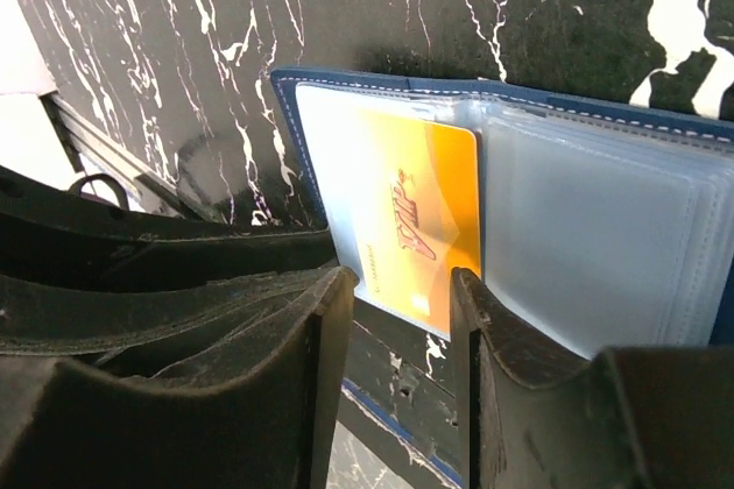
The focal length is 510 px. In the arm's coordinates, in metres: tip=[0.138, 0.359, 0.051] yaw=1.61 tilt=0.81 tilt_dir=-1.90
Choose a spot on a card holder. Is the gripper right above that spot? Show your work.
Card holder: pixel (647, 204)
Where the gripper would land: (449, 243)
Offset right in the image ≈ 0.056 m
Offset up in the image ≈ 0.039 m
Image right, in the arm's axes = (cos(yaw), sin(yaw)) = (cos(1.61), sin(1.61)) = (-0.039, 0.999)
Image up, in the arm's axes = (-sin(yaw), cos(yaw)) = (-0.999, -0.039)
Move = offset right * image right + offset up * image up = 0.056 * (-0.039, 0.999) + 0.039 * (-0.999, -0.039) = (-0.041, 0.054) m
New position = tip + move = (0.138, 0.359) + (-0.041, 0.054) = (0.097, 0.413) m
Length of the move = sqrt((-0.041)^2 + 0.054^2) = 0.068 m
Lined up (within 0.02 m)? 0.068 >= 0.02, so no
